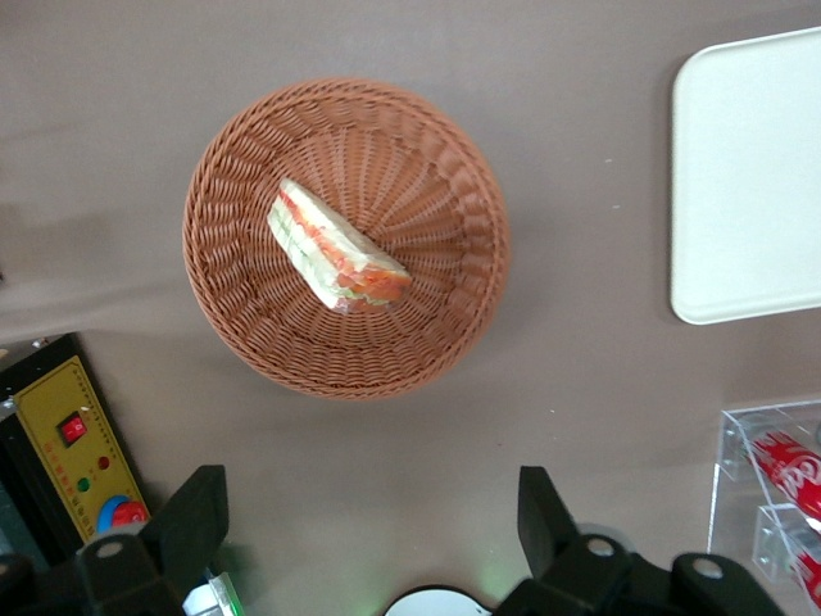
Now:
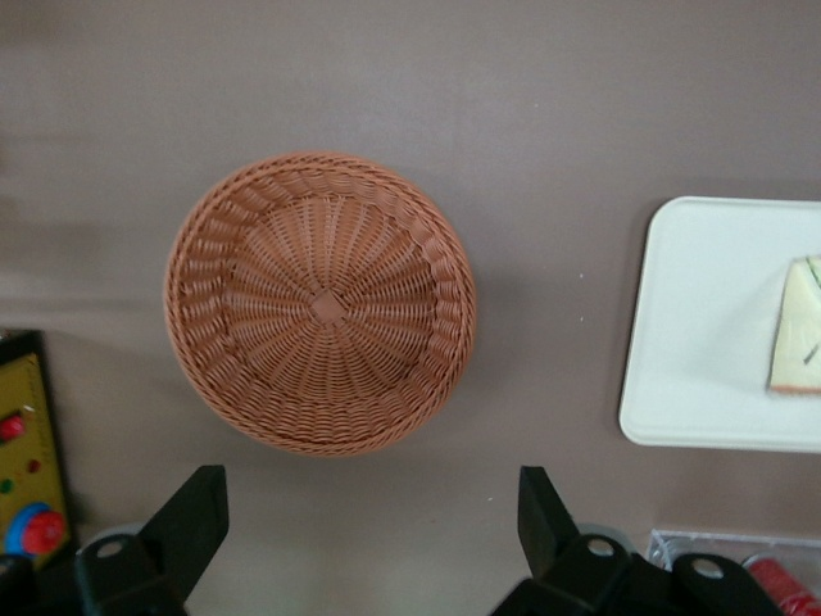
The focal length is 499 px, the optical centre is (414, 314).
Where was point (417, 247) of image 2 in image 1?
[431, 165]
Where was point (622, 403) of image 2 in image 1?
[672, 286]
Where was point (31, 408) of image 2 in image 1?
[87, 408]
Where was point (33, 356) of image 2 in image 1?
[76, 357]
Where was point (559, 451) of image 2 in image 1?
[615, 348]
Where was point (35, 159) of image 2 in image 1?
[24, 158]
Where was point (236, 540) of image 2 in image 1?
[311, 498]
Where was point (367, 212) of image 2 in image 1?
[372, 139]
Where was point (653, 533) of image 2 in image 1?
[723, 413]
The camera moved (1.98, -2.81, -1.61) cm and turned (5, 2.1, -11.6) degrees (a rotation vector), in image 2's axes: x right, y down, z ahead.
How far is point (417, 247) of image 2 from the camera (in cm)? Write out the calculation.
Same point in image 1: (431, 165)
Lens distortion: small
Without the rotation = (431, 165) rotated by (-5, -2.1, 11.6) degrees = (437, 216)
Shift in y = 216 - 247 = -31 px
Pixels from centre = 216 - 314 = -98 px
Depth = (focal length × move down - pixels from centre × move ahead) / shift = (499 × (-2.81) - (-98) × (-1.61)) / (-31) = (-1402.19 - 157.78) / (-31) = -1559.97 / (-31) = 50.3 cm
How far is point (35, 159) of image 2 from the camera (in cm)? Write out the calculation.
Same point in image 1: (24, 158)
Lens distortion: small
Without the rotation = (24, 158) rotated by (-5, -2.1, 11.6) degrees = (42, 125)
Shift in y = 125 - 159 = -34 px
Pixels from centre = 125 - 314 = -189 px
Depth = (focal length × move down - pixels from centre × move ahead) / shift = (499 × (-2.81) - (-189) × (-1.61)) / (-34) = (-1402.19 - 304.29) / (-34) = -1706.48 / (-34) = 50.2 cm
